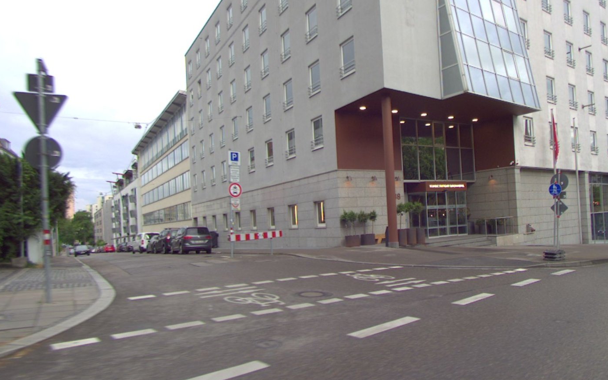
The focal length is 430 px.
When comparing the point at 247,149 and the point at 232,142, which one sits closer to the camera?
the point at 247,149

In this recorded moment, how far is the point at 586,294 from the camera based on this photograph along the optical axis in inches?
321

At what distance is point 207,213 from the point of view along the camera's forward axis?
40675 mm

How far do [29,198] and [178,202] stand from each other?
32.9m

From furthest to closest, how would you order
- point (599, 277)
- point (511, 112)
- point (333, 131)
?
point (511, 112), point (333, 131), point (599, 277)

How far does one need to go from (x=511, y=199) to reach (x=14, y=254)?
985 inches

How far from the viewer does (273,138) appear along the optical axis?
27669mm

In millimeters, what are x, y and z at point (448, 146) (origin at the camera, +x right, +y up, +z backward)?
(9416, 2708, -28087)

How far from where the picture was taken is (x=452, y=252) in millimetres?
16101

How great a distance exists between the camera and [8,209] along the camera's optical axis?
60.2 ft

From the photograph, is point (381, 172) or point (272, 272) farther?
point (381, 172)

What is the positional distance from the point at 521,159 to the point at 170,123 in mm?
42358

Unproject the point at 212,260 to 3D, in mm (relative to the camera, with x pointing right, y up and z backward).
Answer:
(-3435, -2580, -16471)

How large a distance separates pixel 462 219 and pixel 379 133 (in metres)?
8.26

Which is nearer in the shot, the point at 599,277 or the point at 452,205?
the point at 599,277

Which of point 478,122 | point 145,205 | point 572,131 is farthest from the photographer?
point 145,205

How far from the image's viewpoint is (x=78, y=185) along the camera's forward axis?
20718 mm

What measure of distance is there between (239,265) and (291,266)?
1815 millimetres

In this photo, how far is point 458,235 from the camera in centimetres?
2285

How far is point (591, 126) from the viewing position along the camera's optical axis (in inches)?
1185

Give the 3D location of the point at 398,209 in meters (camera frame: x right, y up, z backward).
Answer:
(4.21, -0.84, -19.02)

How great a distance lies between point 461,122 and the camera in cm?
2588

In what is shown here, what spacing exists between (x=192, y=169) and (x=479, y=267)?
36882 mm
